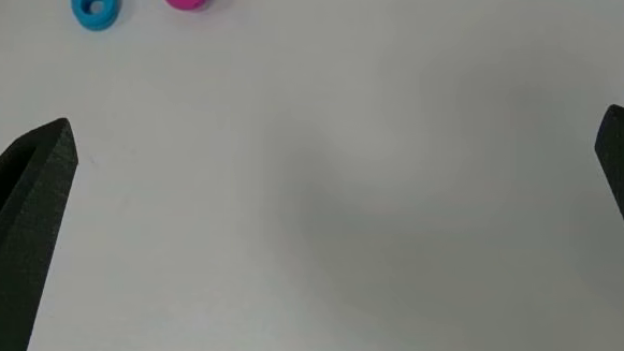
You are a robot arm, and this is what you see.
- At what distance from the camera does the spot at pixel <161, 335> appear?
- 25.7 centimeters
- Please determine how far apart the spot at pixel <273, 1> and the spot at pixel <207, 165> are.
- 7.2 centimeters
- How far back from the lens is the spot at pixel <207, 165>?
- 26.9 centimeters
